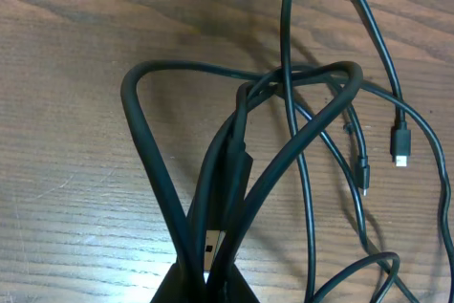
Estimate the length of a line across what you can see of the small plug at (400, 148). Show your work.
Physical span: about 3.3 cm
Edge pixels: (400, 121), (400, 166)
Span in pixels = 166 - 121 = 45 px
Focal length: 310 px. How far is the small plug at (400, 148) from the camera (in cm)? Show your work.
Depth = focal length * physical span / span in pixels = 310 * 3.3 / 45 = 22.7 cm
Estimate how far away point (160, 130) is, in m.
0.207
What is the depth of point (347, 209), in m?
0.230
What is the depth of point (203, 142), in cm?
21.2
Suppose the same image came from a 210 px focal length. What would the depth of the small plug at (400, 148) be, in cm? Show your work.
Depth = focal length * physical span / span in pixels = 210 * 3.3 / 45 = 15.4 cm
